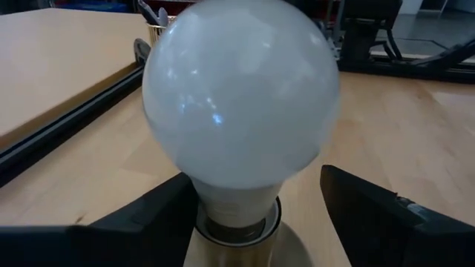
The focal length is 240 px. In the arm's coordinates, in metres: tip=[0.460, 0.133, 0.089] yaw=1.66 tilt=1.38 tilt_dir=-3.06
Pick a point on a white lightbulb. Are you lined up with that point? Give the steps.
White lightbulb: at (241, 85)
Spot straight below the gripper: below the picture
Offset right in the picture: about -0.012 m
Offset up in the picture: about -0.028 m (measured in the arm's xy plane; from this camera angle, the point appears above the landing spot)
Picture right, in the arm's axes = (cos(yaw), sin(yaw)) = (cos(1.66), sin(1.66)) = (-0.089, 0.996)
Picture up, in the arm's axes = (-sin(yaw), cos(yaw)) = (-0.996, -0.089)
Move = offset right * picture right + offset up * picture up = -0.012 * (-0.089, 0.996) + (-0.028) * (-0.996, -0.089) = (0.029, -0.009) m
New position = tip + move = (0.460, 0.133) + (0.029, -0.009) = (0.489, 0.124) m
Length of the move = sqrt(0.029^2 + (-0.009)^2) = 0.030 m
Lined up (within 0.02 m)? 0.030 >= 0.02, so no
